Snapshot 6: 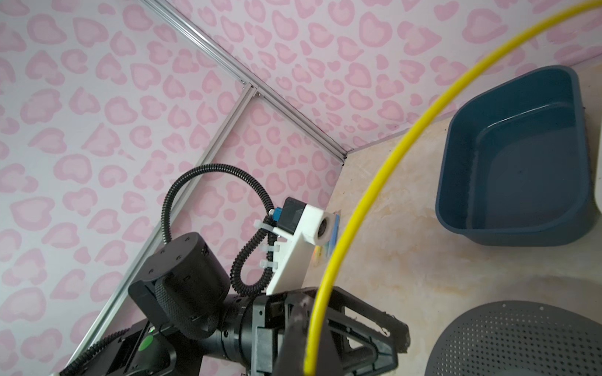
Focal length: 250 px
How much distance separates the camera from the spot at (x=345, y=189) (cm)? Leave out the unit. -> 76.5
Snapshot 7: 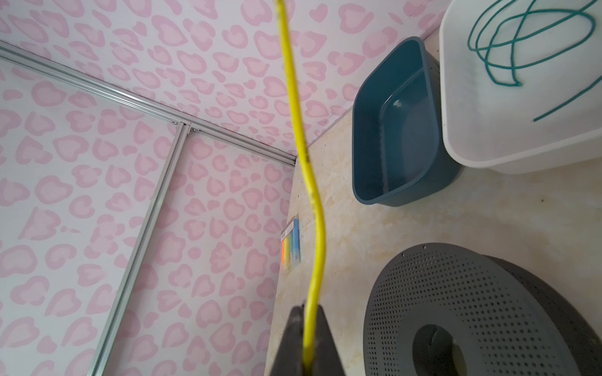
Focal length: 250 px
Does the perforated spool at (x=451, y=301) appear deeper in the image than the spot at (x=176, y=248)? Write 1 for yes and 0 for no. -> 0
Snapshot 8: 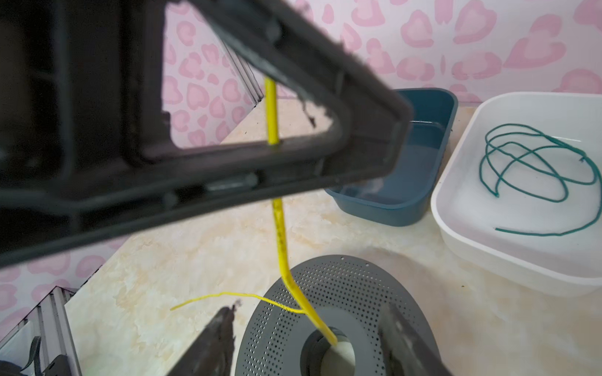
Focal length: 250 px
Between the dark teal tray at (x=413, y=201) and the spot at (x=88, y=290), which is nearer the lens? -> dark teal tray at (x=413, y=201)
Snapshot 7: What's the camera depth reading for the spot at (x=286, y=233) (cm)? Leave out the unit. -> 76.3
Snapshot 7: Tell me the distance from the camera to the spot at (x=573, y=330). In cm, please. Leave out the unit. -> 17.8
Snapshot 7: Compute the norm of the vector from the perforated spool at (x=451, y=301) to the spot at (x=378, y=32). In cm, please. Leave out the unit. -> 46.0
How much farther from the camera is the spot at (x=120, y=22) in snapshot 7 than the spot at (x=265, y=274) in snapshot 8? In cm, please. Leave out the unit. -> 15.5
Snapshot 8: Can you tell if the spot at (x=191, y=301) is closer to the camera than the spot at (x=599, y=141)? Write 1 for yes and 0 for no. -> 0
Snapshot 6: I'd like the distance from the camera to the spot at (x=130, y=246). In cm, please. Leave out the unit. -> 64.7
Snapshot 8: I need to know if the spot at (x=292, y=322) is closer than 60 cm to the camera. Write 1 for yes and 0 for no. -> 1
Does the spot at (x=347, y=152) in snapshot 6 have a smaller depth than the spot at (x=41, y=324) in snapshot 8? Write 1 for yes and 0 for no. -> 0
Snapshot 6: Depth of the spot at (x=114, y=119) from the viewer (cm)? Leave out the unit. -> 65.3
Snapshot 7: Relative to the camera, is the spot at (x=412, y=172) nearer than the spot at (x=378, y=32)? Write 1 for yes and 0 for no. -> 1
